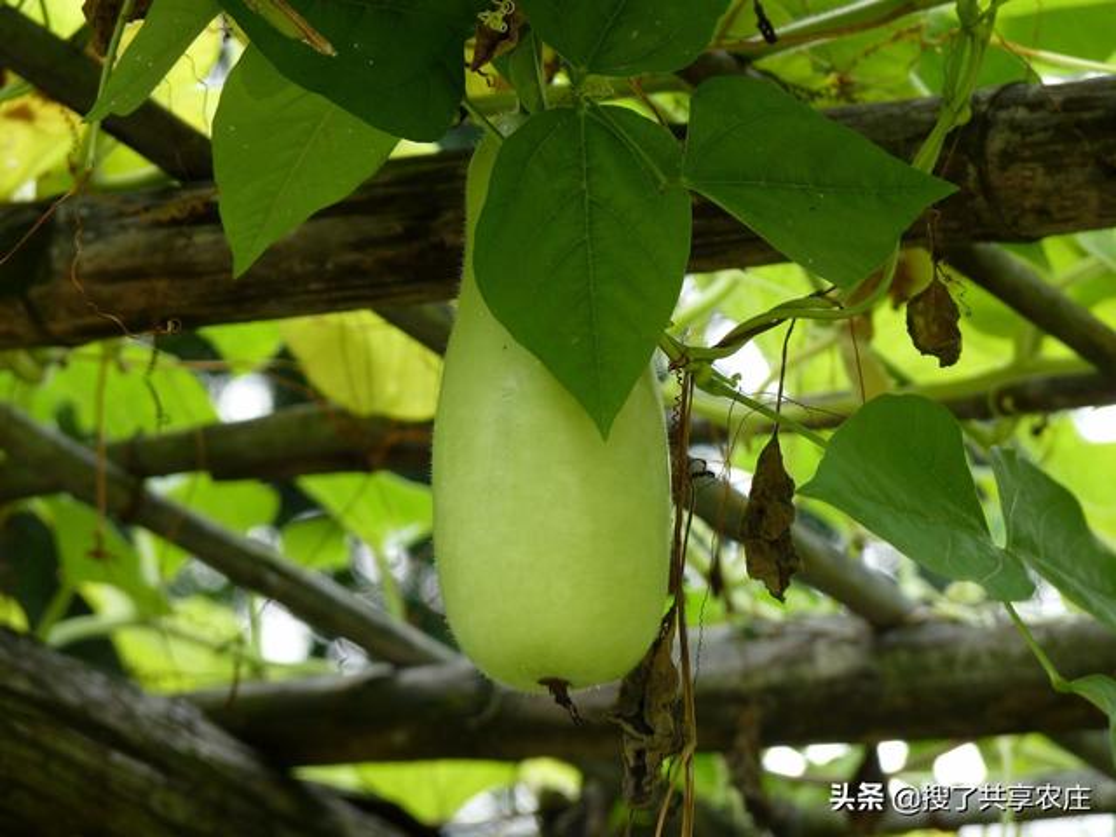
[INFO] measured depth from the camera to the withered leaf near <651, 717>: 1.22 m
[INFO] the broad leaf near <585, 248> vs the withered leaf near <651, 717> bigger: The broad leaf
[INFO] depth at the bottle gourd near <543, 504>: 1.08 m
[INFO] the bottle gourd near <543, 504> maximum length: 0.24 m
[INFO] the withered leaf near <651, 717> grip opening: 0.04 m
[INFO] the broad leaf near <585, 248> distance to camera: 1.08 m
